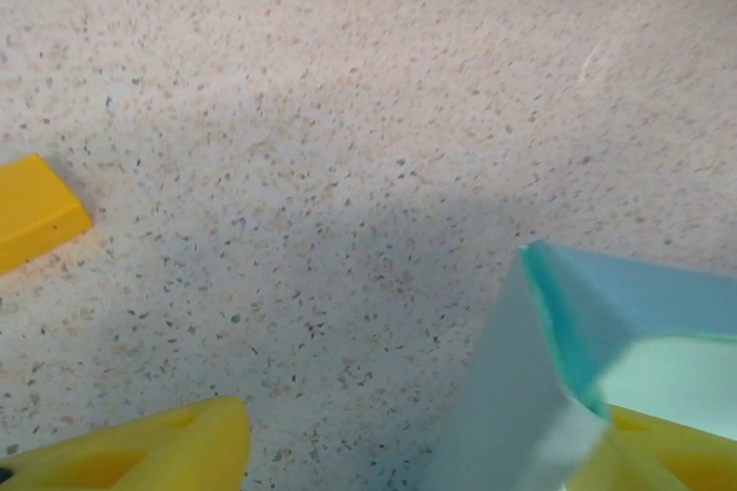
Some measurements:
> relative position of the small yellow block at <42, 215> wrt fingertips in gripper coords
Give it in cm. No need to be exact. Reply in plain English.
Head 13 cm to the left, 1 cm up and 9 cm forward.
